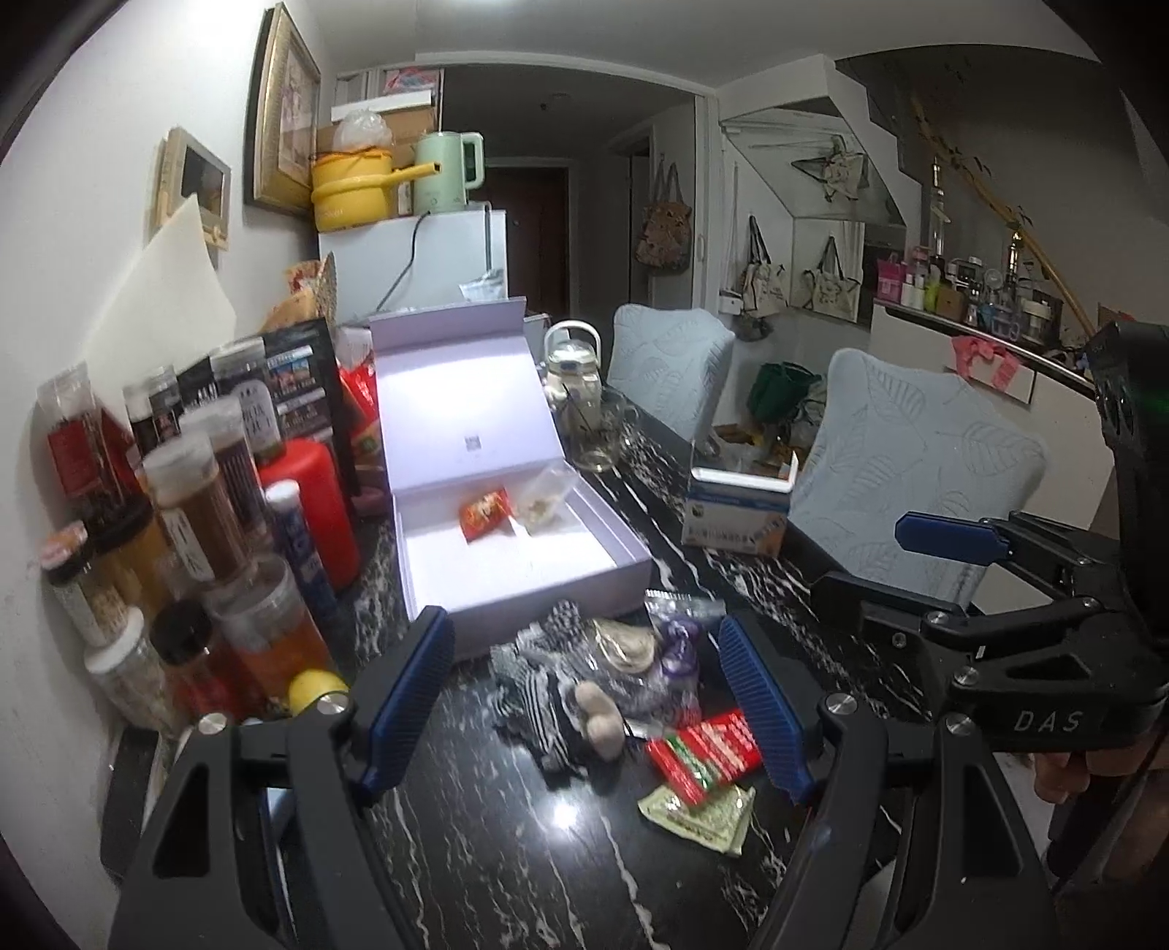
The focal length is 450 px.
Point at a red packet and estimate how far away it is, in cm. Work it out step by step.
Location: (484, 511)
Edge pixels: (460, 526), (510, 503)
Size in pixels = √((510 - 460)² + (526 - 503)²) = 55 px
True size ≈ 6.5 cm
Distance = focal length × true size / size in pixels = 450 × 6.5 / 55 = 53.2 cm
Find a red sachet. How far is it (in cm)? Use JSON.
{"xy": [707, 757], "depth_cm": 25.6}
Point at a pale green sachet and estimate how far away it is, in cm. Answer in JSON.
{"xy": [703, 811], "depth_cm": 23.2}
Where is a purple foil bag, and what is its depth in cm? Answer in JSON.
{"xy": [676, 644], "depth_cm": 31.7}
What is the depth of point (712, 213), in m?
1.80
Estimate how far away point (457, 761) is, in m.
0.28
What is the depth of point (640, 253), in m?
2.31
